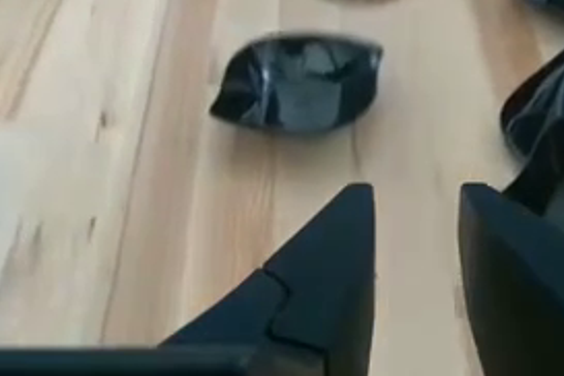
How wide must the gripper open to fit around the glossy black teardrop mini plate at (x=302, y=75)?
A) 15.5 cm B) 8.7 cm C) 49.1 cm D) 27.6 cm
B)
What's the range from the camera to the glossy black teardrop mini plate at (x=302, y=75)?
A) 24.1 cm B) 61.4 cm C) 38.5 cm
C)
